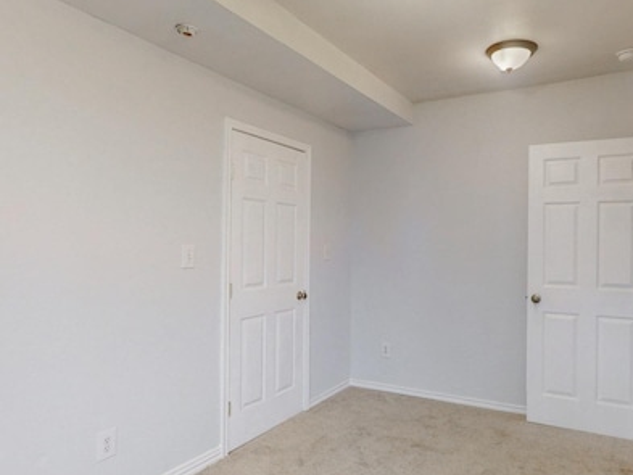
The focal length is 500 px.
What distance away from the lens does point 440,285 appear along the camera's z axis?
4197 millimetres

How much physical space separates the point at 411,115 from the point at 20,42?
10.1 ft

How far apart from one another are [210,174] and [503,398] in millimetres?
2822

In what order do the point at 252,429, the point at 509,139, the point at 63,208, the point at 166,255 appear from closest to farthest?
1. the point at 63,208
2. the point at 166,255
3. the point at 252,429
4. the point at 509,139

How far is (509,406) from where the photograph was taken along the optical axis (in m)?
3.94

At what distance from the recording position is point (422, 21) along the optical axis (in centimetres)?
276

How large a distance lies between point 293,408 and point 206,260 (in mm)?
1460

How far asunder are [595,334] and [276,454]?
229 centimetres

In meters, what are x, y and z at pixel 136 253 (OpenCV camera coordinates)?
(-0.90, 0.08, 2.43)

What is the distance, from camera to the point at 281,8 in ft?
8.37

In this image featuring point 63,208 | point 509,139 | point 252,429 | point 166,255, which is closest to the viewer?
point 63,208

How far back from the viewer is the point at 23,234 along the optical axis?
6.33 feet

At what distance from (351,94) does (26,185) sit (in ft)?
7.12

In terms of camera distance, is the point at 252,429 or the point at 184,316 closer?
the point at 184,316

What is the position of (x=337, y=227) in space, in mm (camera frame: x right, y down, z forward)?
(170, -82, 4346)

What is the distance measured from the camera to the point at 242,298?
3177 millimetres

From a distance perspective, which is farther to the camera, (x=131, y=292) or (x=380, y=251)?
(x=380, y=251)

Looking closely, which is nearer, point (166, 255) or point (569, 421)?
point (166, 255)

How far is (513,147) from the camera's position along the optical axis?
397 centimetres

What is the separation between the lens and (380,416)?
12.4 ft

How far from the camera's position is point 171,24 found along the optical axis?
2302 mm

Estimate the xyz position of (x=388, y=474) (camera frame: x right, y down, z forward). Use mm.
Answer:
(396, 1316, 2812)

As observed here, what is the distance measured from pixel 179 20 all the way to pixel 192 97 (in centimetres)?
57
